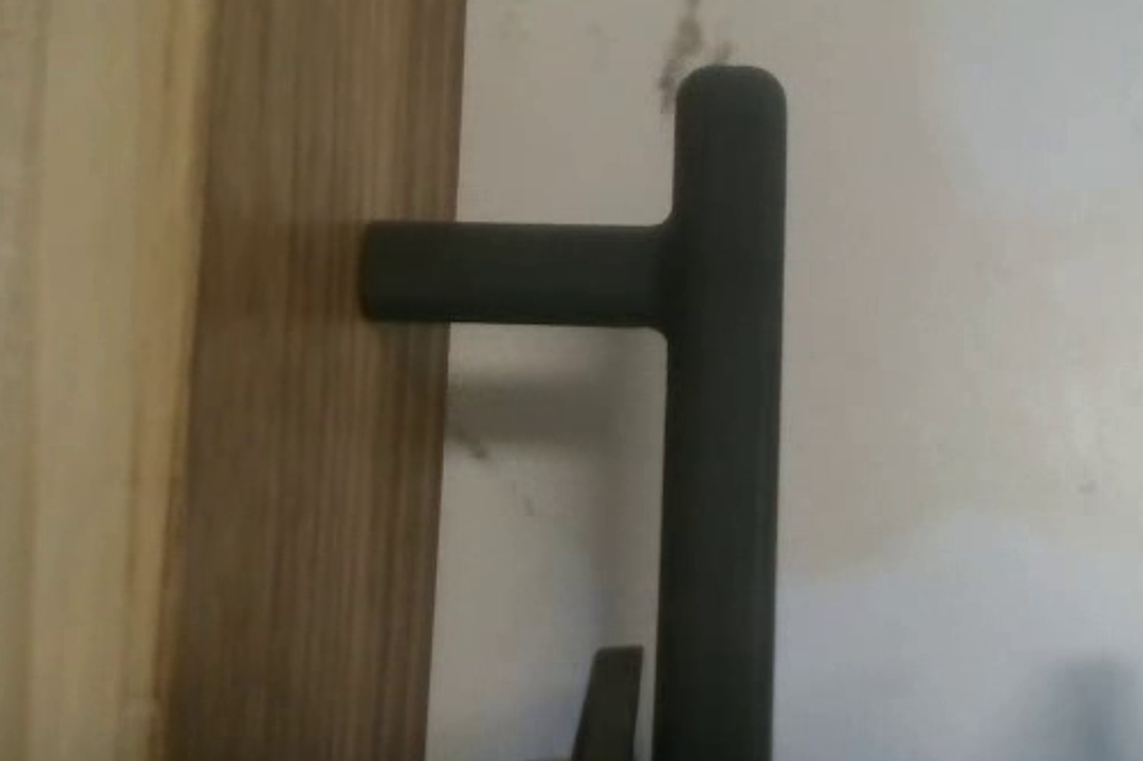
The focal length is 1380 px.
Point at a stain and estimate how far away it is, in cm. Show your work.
Location: (691, 49)
Opposite edges: (669, 40), (730, 60)
Size in the image = √((730 - 669)² + (60 - 40)²) = 64 px
Real size ≈ 1.2 cm
Depth = focal length × real size / size in the image = 1380 × 1.2 / 64 = 25.9 cm
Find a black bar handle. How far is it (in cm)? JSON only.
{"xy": [696, 277], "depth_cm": 15.9}
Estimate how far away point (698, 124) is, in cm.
16.2
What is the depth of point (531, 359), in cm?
24.9
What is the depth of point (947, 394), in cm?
24.4
